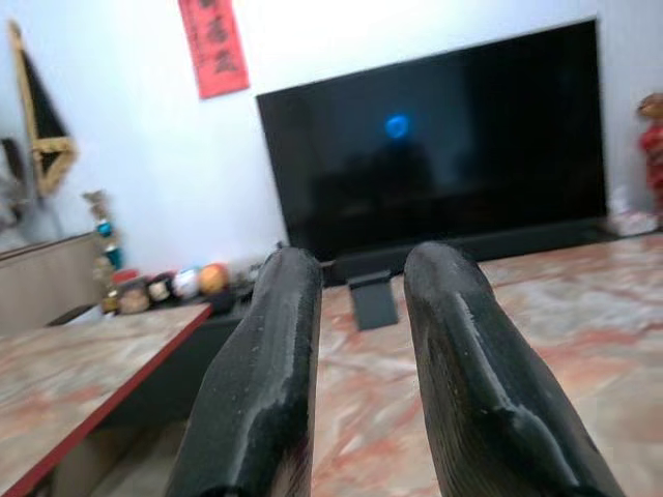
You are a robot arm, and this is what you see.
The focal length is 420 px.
Prompt: From where this photo was taken, how far away is point (441, 295)? (Unit: m) Return JSON.
Response: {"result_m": 0.077}

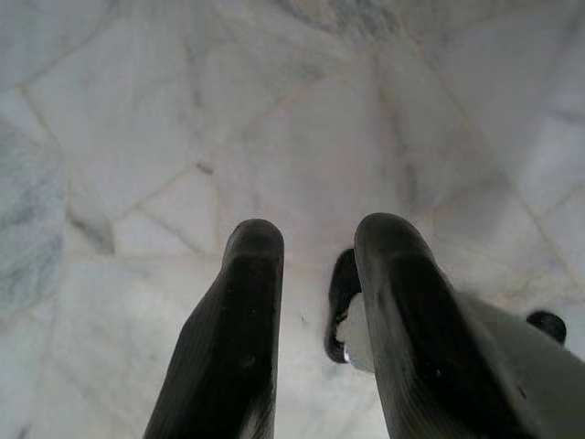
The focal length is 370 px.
Prompt: From where this photo was taken, how far away is point (376, 30)? (Unit: m) Return JSON.
Response: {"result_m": 0.660}

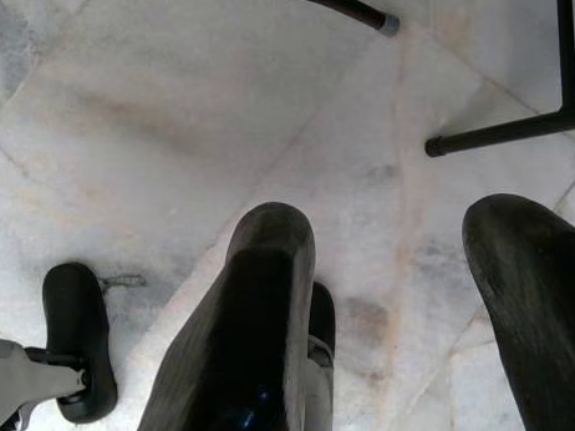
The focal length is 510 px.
Prompt: From where this photo was taken, how far away is point (498, 39)? (Unit: m) Return JSON.
Response: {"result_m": 0.632}

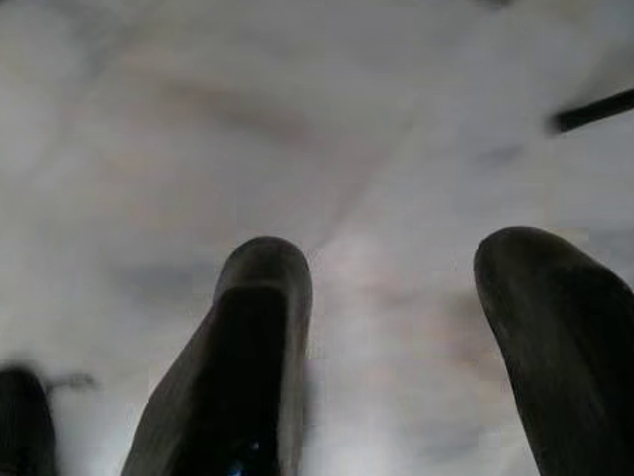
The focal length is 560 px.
Prompt: From where this photo was taken, how far away is point (348, 207)? (Unit: m) Return JSON.
Response: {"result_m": 0.639}

